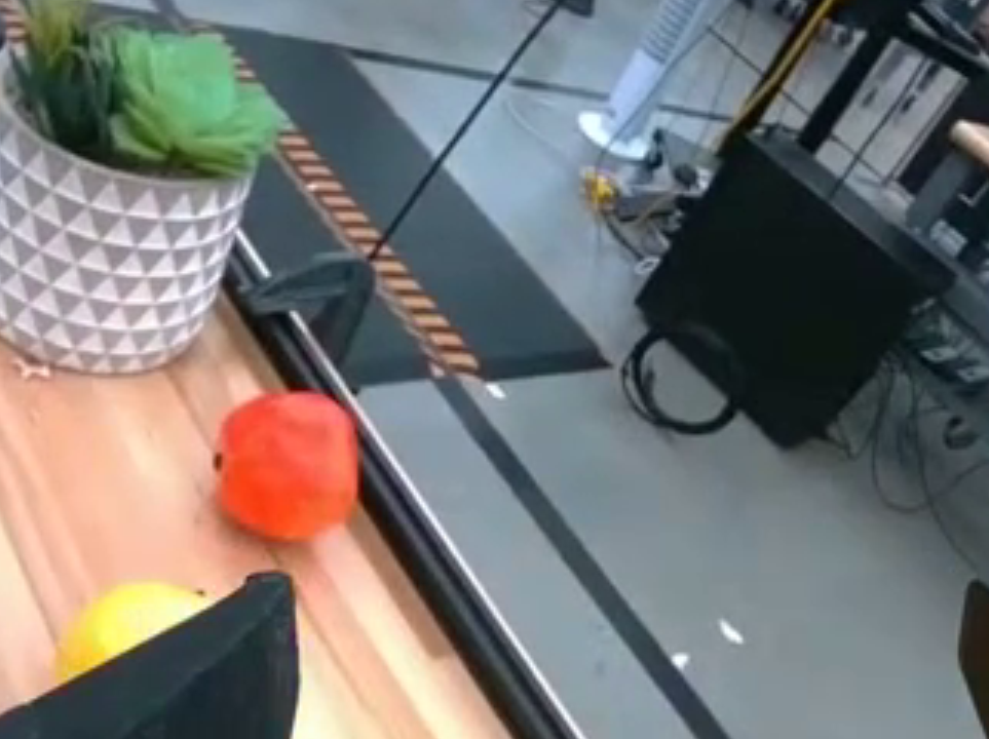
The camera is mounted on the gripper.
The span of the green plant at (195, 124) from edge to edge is 0.079 m.
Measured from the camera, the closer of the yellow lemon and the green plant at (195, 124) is the yellow lemon.
